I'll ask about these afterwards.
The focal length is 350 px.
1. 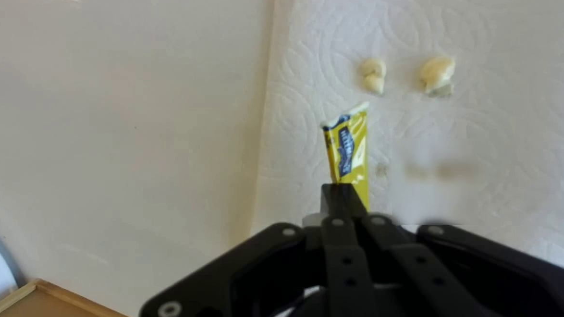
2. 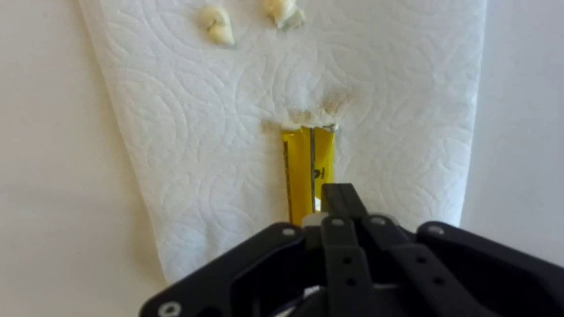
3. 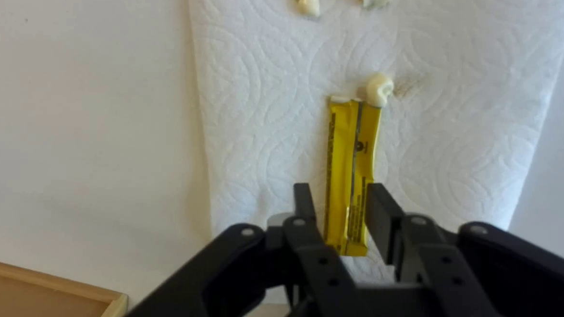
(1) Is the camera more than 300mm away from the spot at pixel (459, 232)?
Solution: no
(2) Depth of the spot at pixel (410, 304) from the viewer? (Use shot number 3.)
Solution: approximately 90mm
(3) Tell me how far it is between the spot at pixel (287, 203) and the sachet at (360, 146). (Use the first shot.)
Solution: approximately 76mm
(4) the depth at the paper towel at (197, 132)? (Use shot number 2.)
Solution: approximately 182mm
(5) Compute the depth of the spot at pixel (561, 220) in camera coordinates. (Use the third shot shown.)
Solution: approximately 205mm
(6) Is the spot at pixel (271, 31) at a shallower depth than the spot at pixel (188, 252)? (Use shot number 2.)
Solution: yes
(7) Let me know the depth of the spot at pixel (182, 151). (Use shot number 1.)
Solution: approximately 241mm
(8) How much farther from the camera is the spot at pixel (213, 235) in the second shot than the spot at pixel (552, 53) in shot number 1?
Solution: 41mm
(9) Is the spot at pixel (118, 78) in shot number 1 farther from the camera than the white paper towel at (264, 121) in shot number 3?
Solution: yes
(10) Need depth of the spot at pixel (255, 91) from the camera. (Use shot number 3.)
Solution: approximately 192mm
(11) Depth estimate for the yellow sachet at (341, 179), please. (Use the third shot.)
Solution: approximately 204mm
